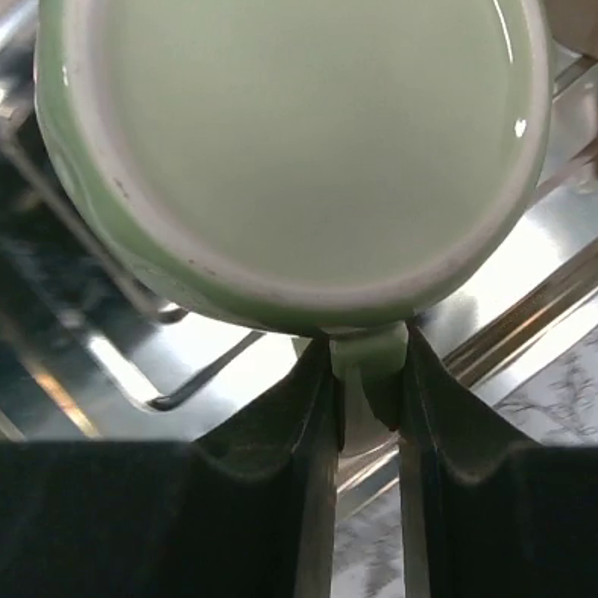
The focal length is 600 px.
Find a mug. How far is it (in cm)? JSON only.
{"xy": [293, 87], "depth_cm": 8.5}
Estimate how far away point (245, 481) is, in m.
0.043
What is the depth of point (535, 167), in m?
0.095
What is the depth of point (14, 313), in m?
0.200
